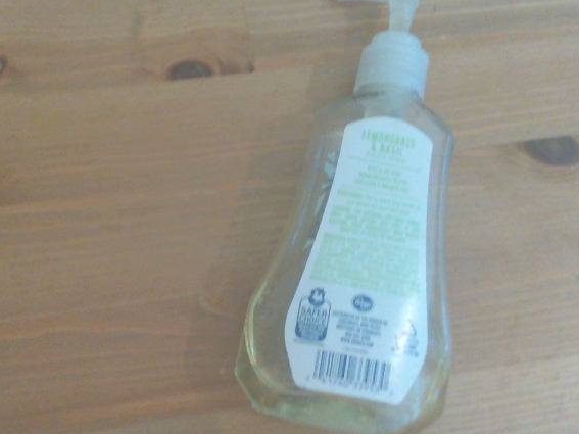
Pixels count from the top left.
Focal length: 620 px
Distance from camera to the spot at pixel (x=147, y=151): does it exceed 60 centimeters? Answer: nope
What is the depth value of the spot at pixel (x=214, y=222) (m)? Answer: 0.252
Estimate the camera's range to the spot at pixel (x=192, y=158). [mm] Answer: 257
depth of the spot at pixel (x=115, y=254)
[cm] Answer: 24.6
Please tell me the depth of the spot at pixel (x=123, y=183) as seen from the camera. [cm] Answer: 25.2
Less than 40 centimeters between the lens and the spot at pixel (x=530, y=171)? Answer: yep
